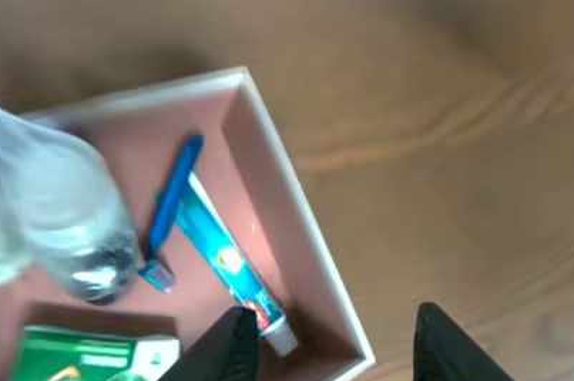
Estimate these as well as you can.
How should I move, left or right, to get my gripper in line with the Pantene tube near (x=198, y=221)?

Left.

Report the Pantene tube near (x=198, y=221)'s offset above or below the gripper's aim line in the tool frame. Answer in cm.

Down by 10.4 centimeters.

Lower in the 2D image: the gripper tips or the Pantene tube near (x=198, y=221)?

The gripper tips.

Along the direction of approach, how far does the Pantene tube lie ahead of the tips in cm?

About 19.9 centimeters.

